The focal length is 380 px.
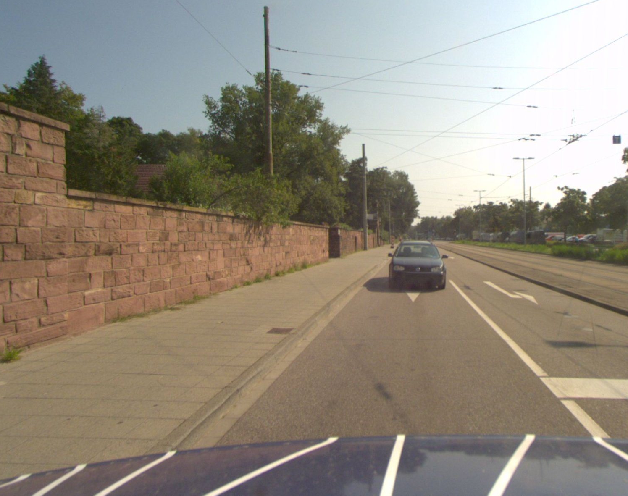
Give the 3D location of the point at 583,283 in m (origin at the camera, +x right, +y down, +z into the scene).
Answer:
(9.58, 1.28, 11.83)

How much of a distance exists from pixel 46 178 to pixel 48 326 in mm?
1857

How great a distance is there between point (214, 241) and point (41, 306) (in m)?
4.32

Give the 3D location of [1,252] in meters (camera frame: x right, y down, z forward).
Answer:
(-3.36, 0.04, 5.22)

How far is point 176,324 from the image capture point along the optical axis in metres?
7.37

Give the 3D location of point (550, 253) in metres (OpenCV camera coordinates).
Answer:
(19.35, 0.49, 27.75)

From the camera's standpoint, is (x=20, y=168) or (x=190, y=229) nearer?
(x=20, y=168)

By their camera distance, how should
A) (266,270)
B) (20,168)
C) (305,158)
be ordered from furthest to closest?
1. (305,158)
2. (266,270)
3. (20,168)

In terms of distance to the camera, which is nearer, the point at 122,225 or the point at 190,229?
the point at 122,225

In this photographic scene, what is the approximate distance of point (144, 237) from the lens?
24.7 feet

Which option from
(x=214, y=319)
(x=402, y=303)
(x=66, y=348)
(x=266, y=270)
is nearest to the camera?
(x=66, y=348)

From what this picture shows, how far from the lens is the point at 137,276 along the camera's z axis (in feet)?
24.2

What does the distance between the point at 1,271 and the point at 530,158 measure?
42991mm

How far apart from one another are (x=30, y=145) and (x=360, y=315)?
5713mm

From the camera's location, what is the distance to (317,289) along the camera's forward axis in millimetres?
11170

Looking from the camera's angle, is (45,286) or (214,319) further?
(214,319)

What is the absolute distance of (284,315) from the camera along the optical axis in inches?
308

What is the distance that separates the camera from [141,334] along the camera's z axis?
22.0 feet

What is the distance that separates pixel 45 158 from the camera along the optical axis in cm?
571

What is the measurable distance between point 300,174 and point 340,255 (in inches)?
1052

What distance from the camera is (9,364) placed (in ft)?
17.0

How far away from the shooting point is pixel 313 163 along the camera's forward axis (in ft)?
140

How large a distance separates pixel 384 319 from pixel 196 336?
3.42 metres
